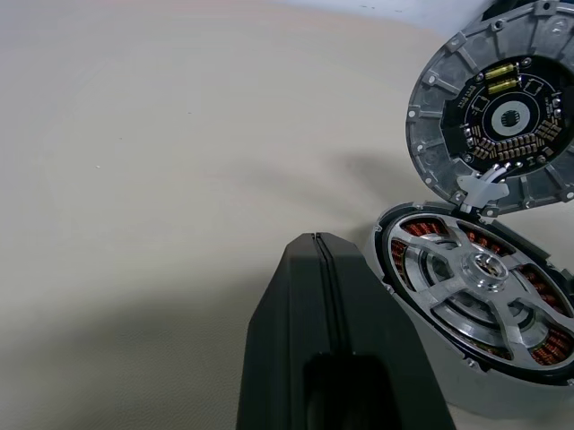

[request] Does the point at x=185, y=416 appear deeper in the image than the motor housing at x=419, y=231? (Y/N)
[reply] N
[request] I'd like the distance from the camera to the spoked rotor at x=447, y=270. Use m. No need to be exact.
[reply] 0.14
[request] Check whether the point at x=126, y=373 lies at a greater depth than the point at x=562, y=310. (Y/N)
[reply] N
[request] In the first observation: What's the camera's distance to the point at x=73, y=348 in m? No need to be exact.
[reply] 0.11
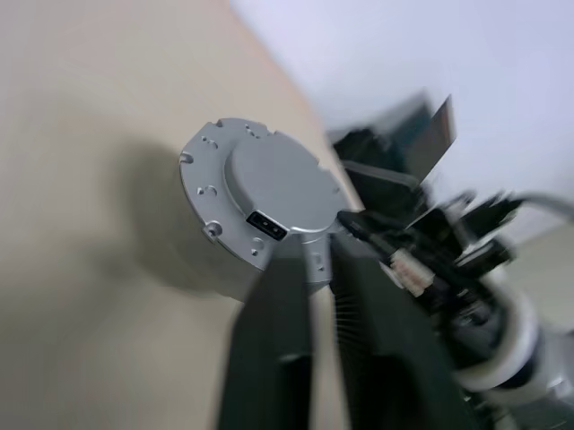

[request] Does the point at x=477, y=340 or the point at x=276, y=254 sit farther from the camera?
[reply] point at x=477, y=340
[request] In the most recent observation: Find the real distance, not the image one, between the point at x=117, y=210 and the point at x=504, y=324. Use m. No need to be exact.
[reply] 0.20
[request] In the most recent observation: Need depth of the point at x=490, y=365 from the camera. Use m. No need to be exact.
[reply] 0.18
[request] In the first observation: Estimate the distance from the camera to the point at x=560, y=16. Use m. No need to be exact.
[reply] 0.13
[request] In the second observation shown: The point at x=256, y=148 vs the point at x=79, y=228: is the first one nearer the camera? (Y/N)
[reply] N
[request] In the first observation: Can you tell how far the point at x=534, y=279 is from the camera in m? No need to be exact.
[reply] 0.15
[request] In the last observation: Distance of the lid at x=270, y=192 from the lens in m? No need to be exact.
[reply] 0.17
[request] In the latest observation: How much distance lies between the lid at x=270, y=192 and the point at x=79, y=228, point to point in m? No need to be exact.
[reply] 0.08
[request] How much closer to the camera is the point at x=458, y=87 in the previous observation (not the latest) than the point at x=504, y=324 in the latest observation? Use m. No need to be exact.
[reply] 0.03
